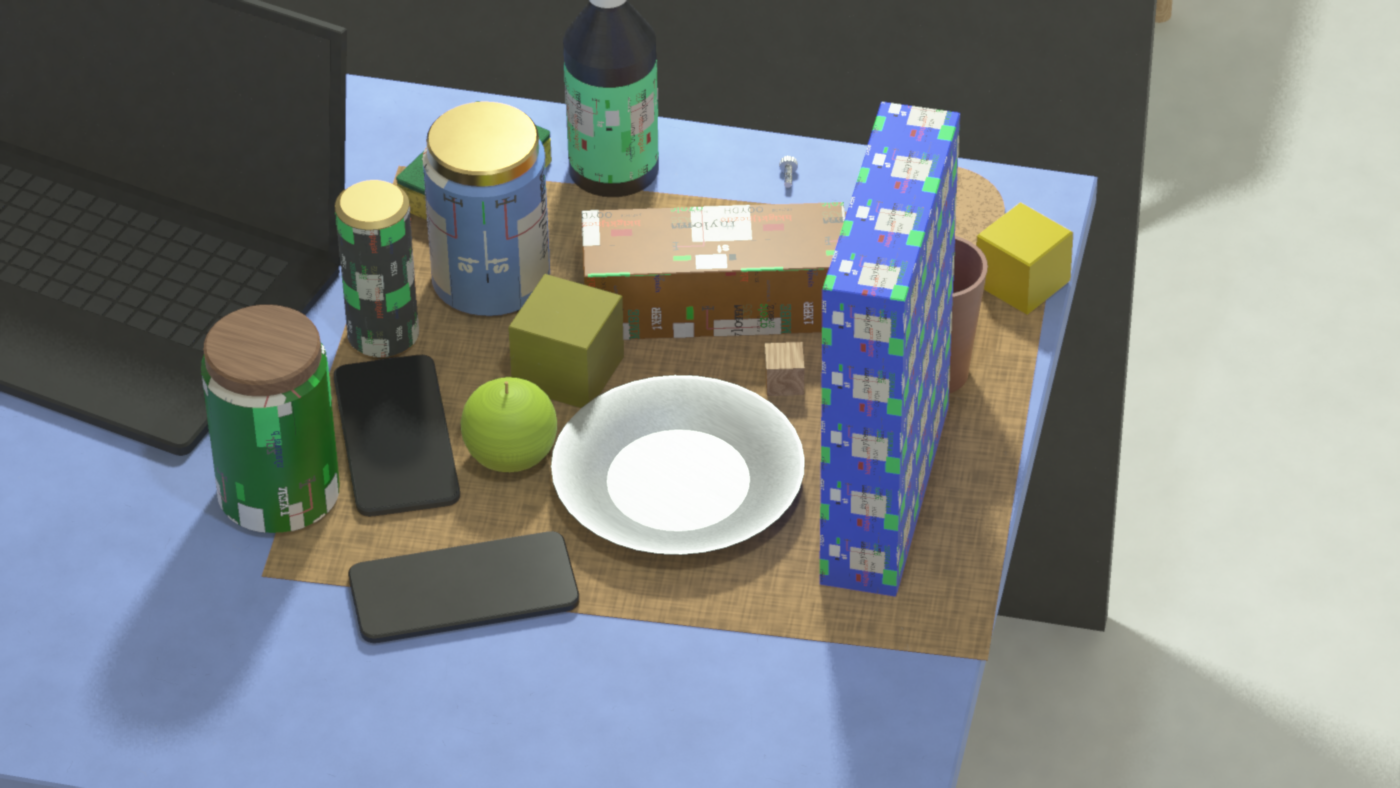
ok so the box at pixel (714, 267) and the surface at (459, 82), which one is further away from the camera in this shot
The surface at (459, 82)
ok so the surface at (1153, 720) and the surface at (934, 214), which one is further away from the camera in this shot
The surface at (1153, 720)
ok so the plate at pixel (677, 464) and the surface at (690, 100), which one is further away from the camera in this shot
The surface at (690, 100)
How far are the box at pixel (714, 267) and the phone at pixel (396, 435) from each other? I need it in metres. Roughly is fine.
0.3 meters
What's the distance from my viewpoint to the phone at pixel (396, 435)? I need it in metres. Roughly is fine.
3.1 meters
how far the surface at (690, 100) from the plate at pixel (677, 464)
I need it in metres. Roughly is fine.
0.7 meters
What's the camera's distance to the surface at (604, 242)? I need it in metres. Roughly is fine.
3.1 meters
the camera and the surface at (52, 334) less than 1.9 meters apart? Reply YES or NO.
NO
